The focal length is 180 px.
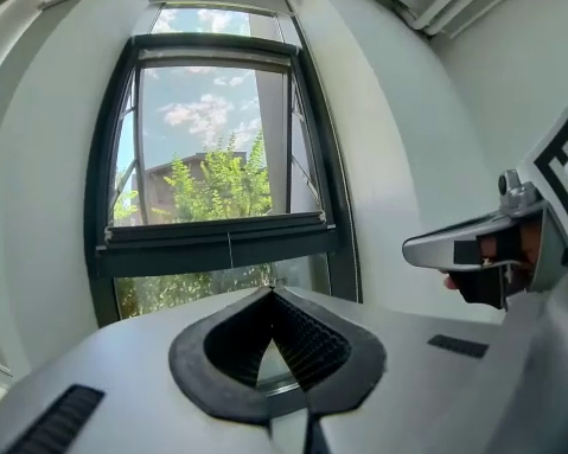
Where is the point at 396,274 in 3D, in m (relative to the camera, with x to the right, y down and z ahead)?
(0.290, 0.129, 0.430)

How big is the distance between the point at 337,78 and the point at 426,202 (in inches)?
19.39

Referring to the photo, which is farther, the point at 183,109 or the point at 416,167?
the point at 183,109

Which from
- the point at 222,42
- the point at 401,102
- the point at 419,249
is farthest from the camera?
the point at 222,42

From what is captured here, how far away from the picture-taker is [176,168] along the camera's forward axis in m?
0.630

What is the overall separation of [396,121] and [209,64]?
76.0 centimetres

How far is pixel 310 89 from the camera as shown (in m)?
0.577

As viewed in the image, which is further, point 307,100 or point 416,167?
point 307,100

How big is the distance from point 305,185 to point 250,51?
62.4 cm

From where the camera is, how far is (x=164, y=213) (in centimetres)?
65.9

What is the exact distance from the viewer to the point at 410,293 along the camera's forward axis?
0.392 metres

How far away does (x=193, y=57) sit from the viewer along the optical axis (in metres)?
0.483

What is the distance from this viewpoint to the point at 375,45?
31.9 centimetres

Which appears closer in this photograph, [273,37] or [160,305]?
[160,305]

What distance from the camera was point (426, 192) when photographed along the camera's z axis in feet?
1.114

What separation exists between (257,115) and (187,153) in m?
0.353

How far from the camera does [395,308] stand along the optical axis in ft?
1.441

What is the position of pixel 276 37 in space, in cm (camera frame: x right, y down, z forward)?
(-2.1, -107.0, 68.7)

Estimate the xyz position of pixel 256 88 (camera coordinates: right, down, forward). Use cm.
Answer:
(-11.8, -62.8, 66.3)

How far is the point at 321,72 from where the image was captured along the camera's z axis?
0.542 meters

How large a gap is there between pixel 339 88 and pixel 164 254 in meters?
0.745

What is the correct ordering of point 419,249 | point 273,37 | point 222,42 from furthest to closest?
point 273,37 > point 222,42 > point 419,249

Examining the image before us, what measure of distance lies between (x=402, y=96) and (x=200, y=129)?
714 millimetres
